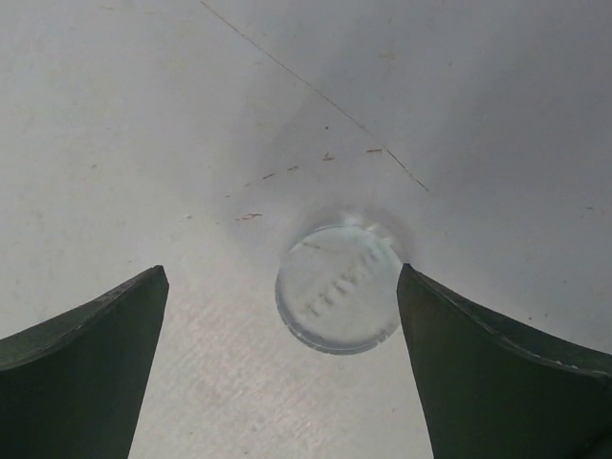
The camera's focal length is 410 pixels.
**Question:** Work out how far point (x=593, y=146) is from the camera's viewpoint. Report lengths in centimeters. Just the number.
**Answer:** 16.9

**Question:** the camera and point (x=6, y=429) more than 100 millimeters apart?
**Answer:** No

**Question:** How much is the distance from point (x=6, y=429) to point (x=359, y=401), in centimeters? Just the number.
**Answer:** 16.1

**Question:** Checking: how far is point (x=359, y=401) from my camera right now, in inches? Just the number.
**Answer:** 7.7

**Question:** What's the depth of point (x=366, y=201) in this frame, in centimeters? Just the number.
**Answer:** 17.8

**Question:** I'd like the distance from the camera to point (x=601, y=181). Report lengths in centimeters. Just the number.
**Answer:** 17.2

